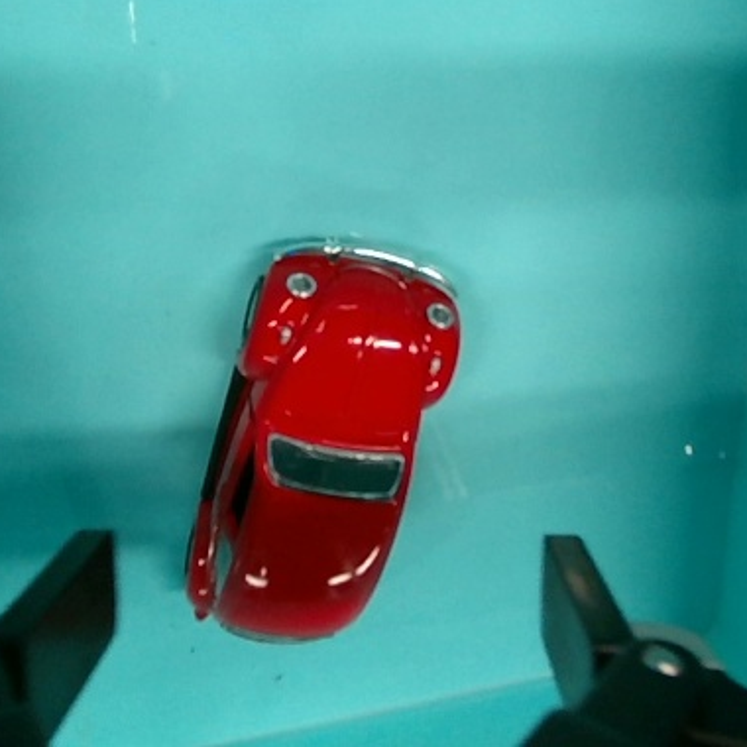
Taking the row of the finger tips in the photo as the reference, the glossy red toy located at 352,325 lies above it.
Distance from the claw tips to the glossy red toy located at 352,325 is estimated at 50 mm.
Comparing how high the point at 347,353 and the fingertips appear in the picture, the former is higher.
